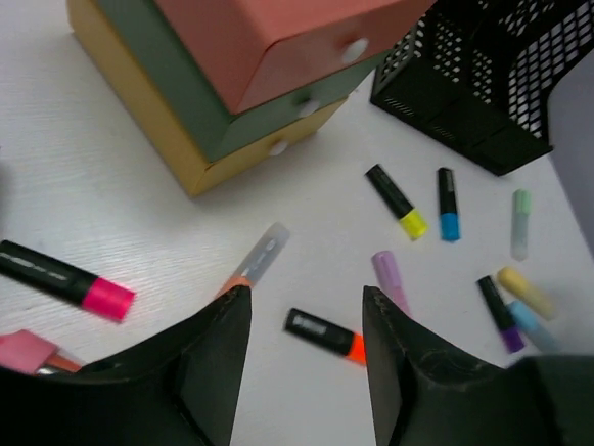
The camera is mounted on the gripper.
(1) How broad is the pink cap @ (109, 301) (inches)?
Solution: Close to 1.3 in.
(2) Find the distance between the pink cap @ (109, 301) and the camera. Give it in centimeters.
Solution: Somewhere near 32.2 cm.
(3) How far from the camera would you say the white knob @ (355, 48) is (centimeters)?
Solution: Somewhere near 27.9 cm.
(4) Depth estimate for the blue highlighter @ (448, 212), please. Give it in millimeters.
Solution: Roughly 539 mm.
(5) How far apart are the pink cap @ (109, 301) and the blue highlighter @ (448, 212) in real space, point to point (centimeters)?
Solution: roughly 41.5 cm
